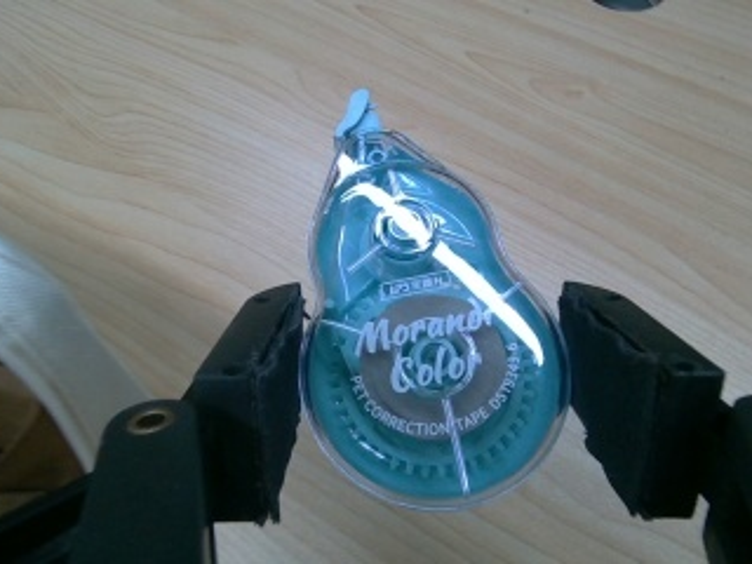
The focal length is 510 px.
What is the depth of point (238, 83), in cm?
27.4
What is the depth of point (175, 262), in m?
0.224
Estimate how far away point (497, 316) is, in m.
0.081
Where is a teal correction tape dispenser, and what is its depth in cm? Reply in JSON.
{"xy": [433, 370], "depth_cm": 8.0}
